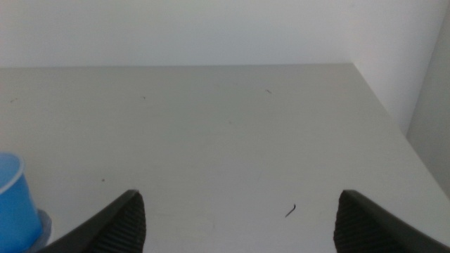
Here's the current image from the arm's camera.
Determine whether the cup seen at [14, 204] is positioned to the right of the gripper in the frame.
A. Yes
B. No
B
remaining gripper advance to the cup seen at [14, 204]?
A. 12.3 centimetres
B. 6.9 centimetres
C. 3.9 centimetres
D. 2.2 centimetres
A
